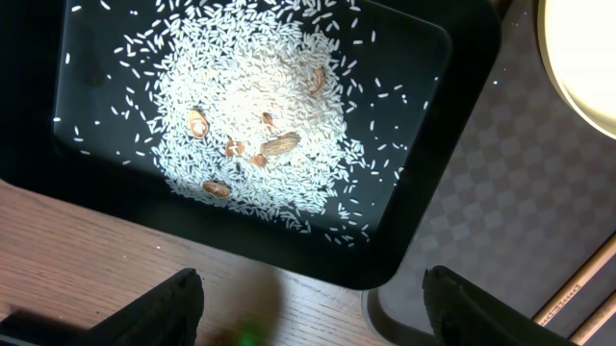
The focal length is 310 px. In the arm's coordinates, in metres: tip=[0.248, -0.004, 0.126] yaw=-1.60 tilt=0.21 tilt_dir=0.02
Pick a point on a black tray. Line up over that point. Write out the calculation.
Black tray: at (437, 34)
Where the gripper would land: (310, 175)
Offset right in the picture: about 0.079 m
Offset up in the picture: about 0.095 m
Picture right, in the arm's axes = (cos(yaw), sin(yaw)) = (cos(-1.60), sin(-1.60)) = (-0.029, -1.000)
Picture up, in the arm's axes = (-sin(yaw), cos(yaw)) = (1.000, -0.029)
Move = offset right * picture right + offset up * picture up = 0.079 * (-0.029, -1.000) + 0.095 * (1.000, -0.029) = (0.093, -0.082) m
New position = tip + move = (0.248, -0.004) + (0.093, -0.082) = (0.341, -0.086) m
Length of the move = sqrt(0.093^2 + (-0.082)^2) = 0.124 m
Lined up before the move (within 0.02 m)? 0.124 >= 0.02, so no
